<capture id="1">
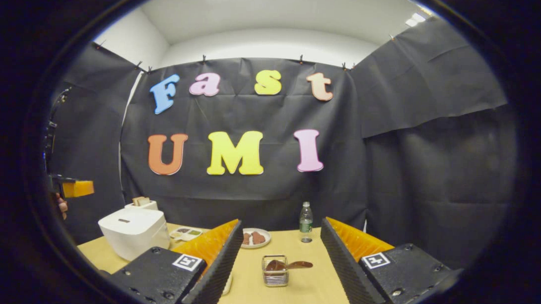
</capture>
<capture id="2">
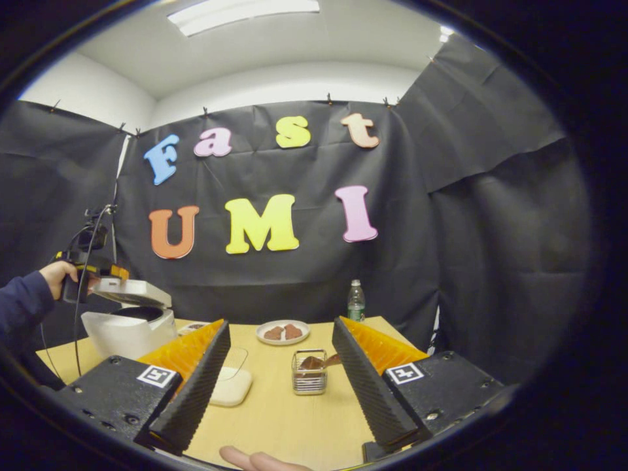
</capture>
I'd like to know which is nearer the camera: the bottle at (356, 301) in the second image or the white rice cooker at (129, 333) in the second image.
the white rice cooker
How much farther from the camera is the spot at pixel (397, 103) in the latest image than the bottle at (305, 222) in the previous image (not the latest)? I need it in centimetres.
45.9 centimeters
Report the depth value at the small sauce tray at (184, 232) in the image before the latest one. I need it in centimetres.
65.1 centimeters
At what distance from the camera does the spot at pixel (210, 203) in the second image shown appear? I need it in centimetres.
97.6 centimeters
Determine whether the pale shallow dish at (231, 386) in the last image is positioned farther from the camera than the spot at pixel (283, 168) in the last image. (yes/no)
no
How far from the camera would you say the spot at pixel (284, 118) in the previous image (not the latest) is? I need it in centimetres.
106.3 centimeters
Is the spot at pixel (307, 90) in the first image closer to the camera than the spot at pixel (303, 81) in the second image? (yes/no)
yes
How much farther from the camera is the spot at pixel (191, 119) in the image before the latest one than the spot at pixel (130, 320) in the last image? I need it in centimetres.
65.5 centimeters
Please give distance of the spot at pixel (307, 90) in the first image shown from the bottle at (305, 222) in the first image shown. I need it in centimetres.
102.8 centimeters
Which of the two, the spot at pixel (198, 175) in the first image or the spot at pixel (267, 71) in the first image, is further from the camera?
the spot at pixel (267, 71) in the first image
